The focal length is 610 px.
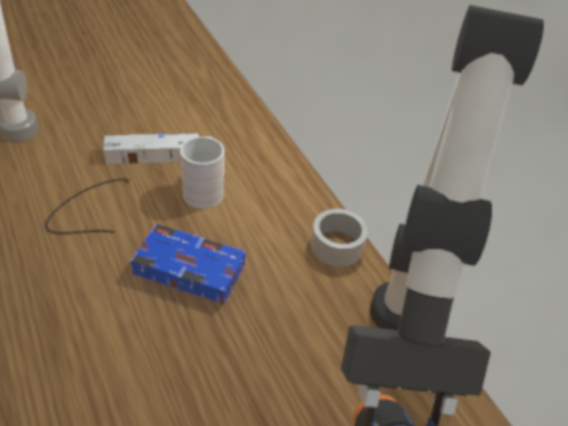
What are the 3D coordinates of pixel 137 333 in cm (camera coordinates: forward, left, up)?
(92.6, 22.5, -18.6)

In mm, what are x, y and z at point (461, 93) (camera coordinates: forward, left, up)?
(633, -184, 124)

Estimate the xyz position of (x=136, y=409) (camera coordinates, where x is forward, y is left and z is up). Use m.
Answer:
(0.838, 0.207, -0.275)

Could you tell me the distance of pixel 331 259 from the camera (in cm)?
104.5

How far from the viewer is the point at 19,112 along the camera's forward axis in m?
1.193

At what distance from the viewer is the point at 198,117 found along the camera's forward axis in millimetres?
1325

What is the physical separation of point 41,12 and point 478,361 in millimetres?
1419

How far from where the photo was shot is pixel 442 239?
0.596 meters

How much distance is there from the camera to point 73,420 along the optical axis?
82.1cm

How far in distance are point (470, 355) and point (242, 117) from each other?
2.761ft

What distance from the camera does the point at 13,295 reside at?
0.959 meters

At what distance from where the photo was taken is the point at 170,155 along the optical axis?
120.2 centimetres

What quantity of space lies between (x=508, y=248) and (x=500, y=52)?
1466 mm

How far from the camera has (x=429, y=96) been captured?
2561 mm

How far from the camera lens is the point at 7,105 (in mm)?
1172
